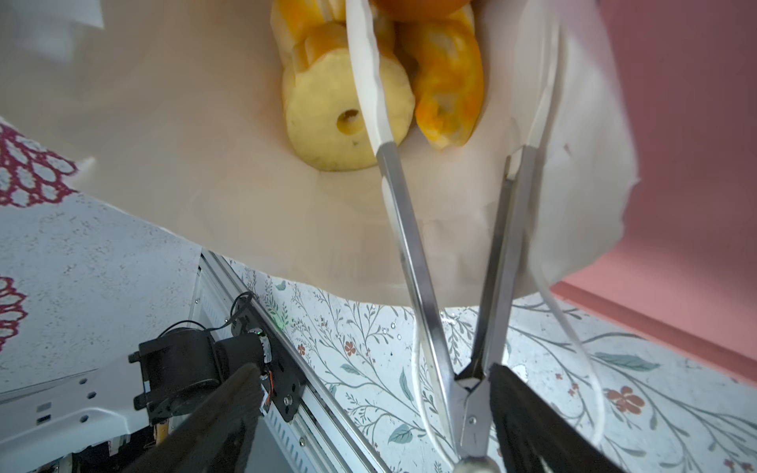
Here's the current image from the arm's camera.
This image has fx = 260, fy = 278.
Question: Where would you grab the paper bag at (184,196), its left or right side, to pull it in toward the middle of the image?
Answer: right

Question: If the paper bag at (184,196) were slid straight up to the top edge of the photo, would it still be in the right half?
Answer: no

